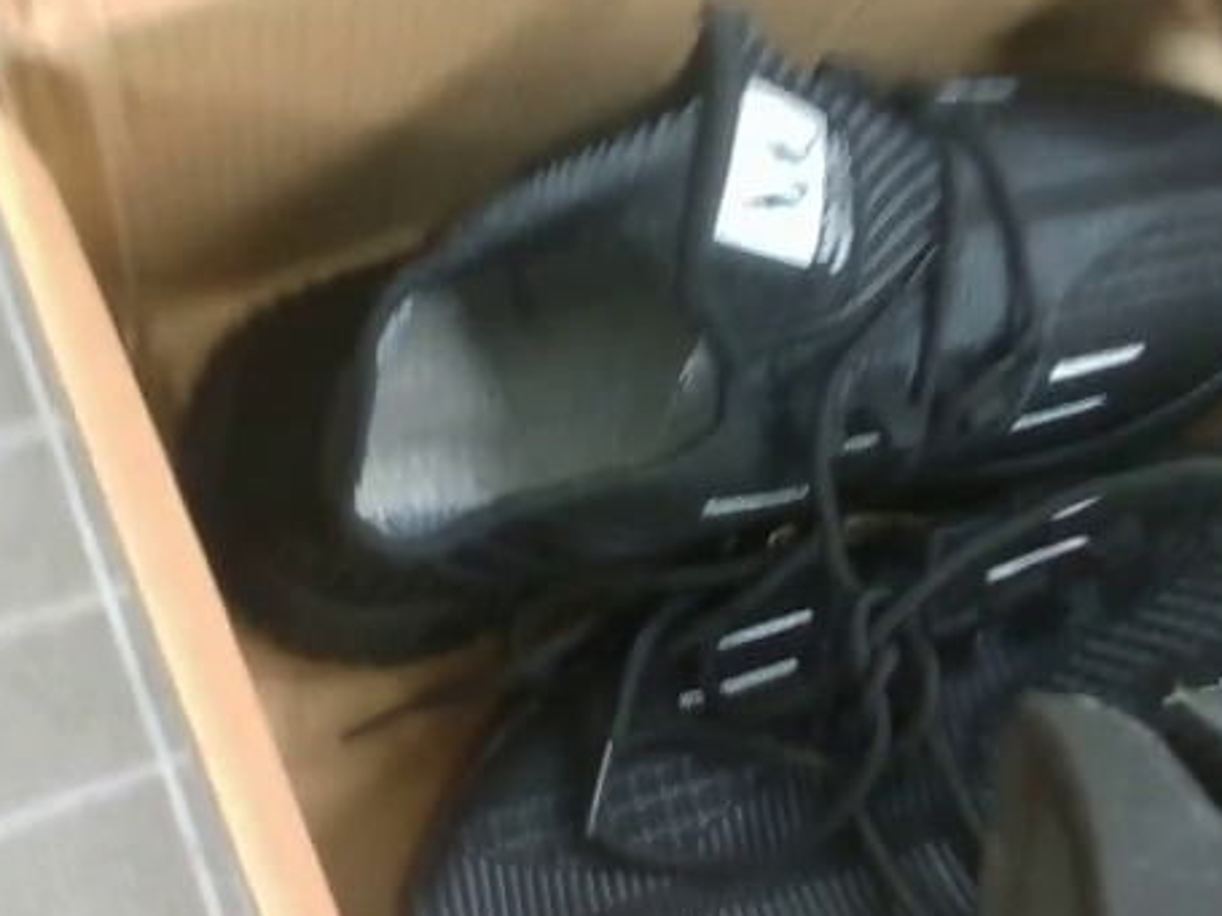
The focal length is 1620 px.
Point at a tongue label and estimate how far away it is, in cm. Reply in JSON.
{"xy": [780, 154], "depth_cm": 29.1}
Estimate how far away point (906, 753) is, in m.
0.325
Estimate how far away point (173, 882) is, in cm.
35.7
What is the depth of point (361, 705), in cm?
36.4
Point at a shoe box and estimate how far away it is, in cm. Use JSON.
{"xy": [253, 41], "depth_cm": 27.7}
